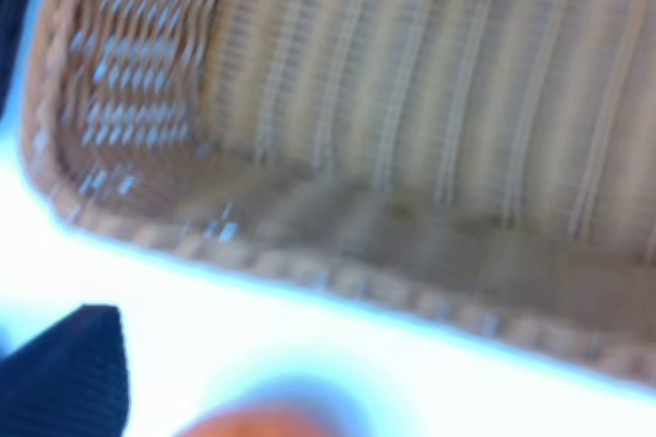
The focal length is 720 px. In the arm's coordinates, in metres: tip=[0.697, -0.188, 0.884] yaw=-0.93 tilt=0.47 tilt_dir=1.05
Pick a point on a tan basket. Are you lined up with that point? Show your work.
Tan basket: at (514, 154)
Spot straight below the gripper: (458, 275)
Gap right in the image ≈ 0.015 m
Gap up in the image ≈ 0.037 m
Image right, in the arm's axes = (cos(yaw), sin(yaw)) = (cos(-0.93), sin(-0.93)) = (0.598, -0.802)
Image up, in the arm's axes = (-sin(yaw), cos(yaw)) = (0.802, 0.598)
Move = gap right × image right + gap up × image up = 0.015 × (0.598, -0.802) + 0.037 × (0.802, 0.598) = (0.039, 0.010) m
Goal = tip + move = (0.697, -0.188) + (0.039, 0.010) = (0.736, -0.178) m
Distance to move = √(0.039² + 0.010²) = 0.040 m
Lined up (within 0.02 m)? 0.040 ≥ 0.02, so no
